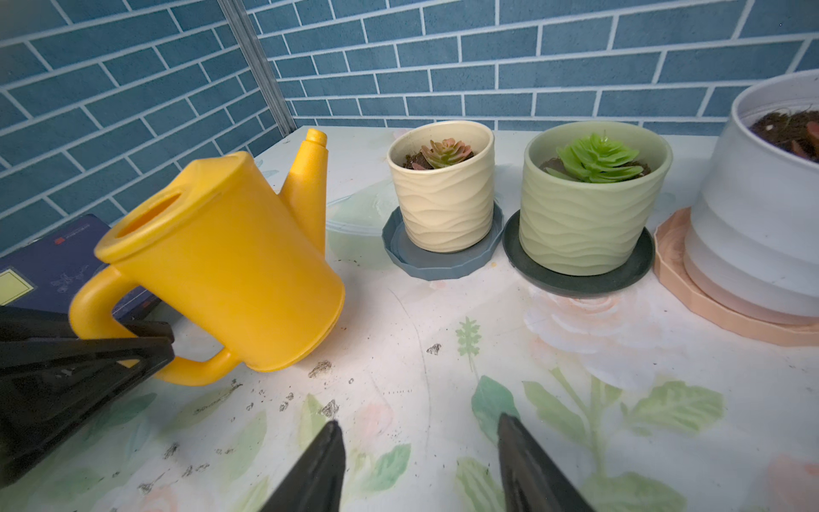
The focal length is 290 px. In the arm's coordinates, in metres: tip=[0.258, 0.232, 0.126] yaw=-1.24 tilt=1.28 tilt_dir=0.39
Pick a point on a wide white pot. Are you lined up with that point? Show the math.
Wide white pot: at (753, 213)
Where the gripper would land if lowered vertically: (456, 506)
Offset right in the image ≈ 0.199 m
Offset up in the image ≈ 0.111 m
Image right, in the arm's axes = (cos(yaw), sin(yaw)) = (cos(-1.24), sin(-1.24)) = (0.325, -0.946)
Image up, in the arm's axes = (-sin(yaw), cos(yaw)) = (0.946, 0.325)
Move = offset right · image right + offset up · image up = 0.199 · (0.325, -0.946) + 0.111 · (0.946, 0.325) = (0.170, -0.152) m
Goal = tip + move = (0.258, 0.232) + (0.170, -0.152) = (0.428, 0.080) m
Distance to move = √(0.170² + (-0.152)²) = 0.228 m
Lined up (within 0.02 m)? 0.228 ≥ 0.02, so no
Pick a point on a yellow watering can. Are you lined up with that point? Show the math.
Yellow watering can: at (230, 266)
Where the gripper would land if lowered vertically: (456, 506)
Offset right in the image ≈ -0.106 m
Offset up in the image ≈ 0.084 m
Image right, in the arm's axes = (cos(yaw), sin(yaw)) = (cos(-1.24), sin(-1.24)) = (0.325, -0.946)
Image up, in the arm's axes = (-sin(yaw), cos(yaw)) = (0.946, 0.325)
Move = offset right · image right + offset up · image up = -0.106 · (0.325, -0.946) + 0.084 · (0.946, 0.325) = (0.045, 0.128) m
Goal = tip + move = (0.258, 0.232) + (0.045, 0.128) = (0.303, 0.360) m
Distance to move = √(0.045² + 0.128²) = 0.136 m
Lined up (within 0.02 m)? 0.136 ≥ 0.02, so no
